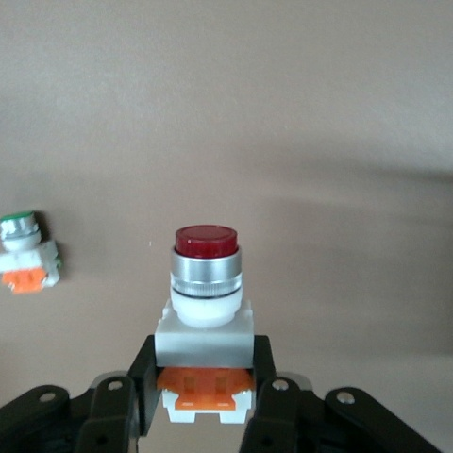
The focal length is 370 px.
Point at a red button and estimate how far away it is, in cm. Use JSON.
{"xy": [198, 241], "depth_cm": 13.1}
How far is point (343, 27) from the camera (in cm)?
26.6
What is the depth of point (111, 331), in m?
0.338
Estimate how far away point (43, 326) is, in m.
0.337
